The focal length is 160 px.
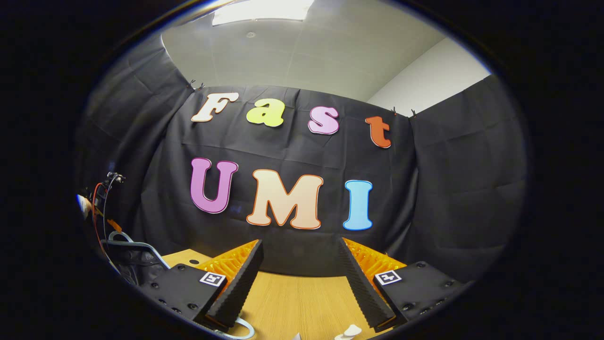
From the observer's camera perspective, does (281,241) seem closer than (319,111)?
Yes

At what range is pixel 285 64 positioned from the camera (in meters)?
1.661

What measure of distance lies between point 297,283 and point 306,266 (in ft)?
0.412

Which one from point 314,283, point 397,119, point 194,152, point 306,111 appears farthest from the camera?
point 397,119

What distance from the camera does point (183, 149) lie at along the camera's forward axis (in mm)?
704

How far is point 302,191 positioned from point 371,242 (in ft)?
1.738

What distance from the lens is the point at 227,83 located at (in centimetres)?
201.9

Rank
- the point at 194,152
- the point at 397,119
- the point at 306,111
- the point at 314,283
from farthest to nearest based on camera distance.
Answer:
1. the point at 397,119
2. the point at 306,111
3. the point at 194,152
4. the point at 314,283

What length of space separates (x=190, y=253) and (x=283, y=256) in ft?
1.889

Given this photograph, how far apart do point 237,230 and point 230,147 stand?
0.502 metres

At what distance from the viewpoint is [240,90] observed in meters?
0.900

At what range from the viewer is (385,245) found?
743 millimetres

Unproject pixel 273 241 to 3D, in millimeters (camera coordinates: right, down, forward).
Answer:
(-141, 374, 666)

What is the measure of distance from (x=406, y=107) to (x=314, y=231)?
1825mm

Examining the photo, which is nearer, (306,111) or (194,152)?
(194,152)

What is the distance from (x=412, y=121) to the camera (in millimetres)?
987

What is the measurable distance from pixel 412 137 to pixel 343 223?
3.218ft

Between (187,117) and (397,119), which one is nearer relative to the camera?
(187,117)

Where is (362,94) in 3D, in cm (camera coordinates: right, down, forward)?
(108.8, -162.8, 220.1)

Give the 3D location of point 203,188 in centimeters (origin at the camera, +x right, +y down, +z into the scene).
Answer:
(-52.5, 8.7, 66.7)

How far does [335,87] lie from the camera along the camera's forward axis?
212.7 cm

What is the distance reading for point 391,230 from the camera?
2.516ft

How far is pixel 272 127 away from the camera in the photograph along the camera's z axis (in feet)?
2.728
